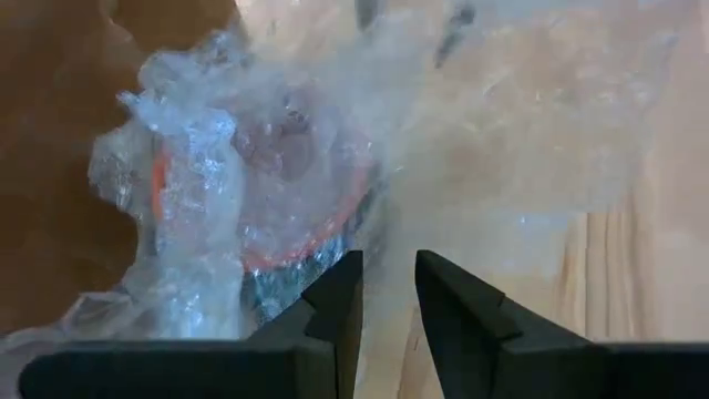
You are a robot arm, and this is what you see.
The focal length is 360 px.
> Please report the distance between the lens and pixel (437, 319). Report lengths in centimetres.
8.7 cm
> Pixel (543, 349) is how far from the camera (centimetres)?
4.8 cm
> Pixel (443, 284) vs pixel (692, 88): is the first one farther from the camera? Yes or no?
no
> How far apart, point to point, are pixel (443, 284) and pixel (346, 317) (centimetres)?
2.6 cm
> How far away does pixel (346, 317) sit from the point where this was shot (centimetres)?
6.7 cm
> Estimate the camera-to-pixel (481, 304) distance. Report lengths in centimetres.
7.1 cm
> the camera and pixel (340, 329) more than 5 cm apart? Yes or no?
yes
